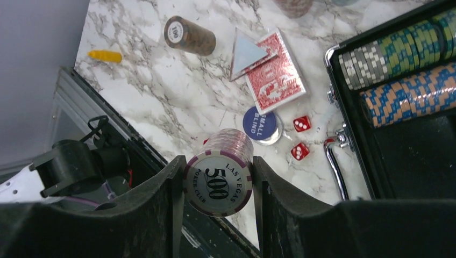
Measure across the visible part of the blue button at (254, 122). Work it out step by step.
Actual size: about 4.9 cm
Edge pixels: (243, 119), (275, 130)
Size in pixels = sqrt((275 - 243)^2 + (130 - 119)^2) = 34 px
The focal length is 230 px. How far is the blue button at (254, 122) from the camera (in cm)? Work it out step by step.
Depth = focal length * actual size / size in pixels = 230 * 4.9 / 34 = 33.1 cm
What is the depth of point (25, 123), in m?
0.578
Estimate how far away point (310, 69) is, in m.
0.288
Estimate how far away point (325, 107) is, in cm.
28.6
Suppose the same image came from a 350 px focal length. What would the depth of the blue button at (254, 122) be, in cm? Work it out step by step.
Depth = focal length * actual size / size in pixels = 350 * 4.9 / 34 = 50.4 cm
